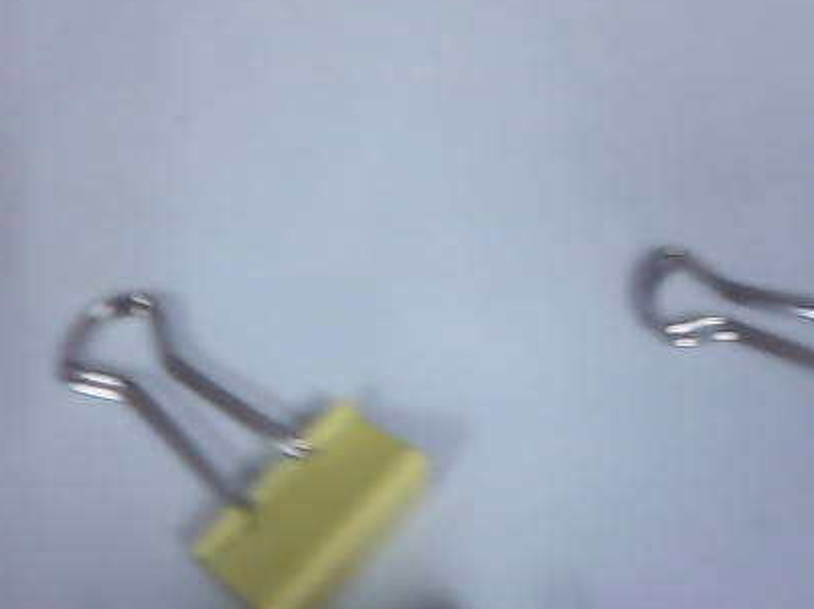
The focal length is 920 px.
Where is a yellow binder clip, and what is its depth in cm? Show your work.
Location: (290, 537)
Opposite edges: (79, 317), (363, 555)
Size in the image = √((363 − 79)² + (555 − 317)²) = 371 px
Actual size ≈ 4.3 cm
Distance from the camera = focal length × actual size / size in the image = 920 × 4.3 / 371 = 10.7 cm
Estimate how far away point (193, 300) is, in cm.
11.0
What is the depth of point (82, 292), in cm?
10.9
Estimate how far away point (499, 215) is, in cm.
11.9
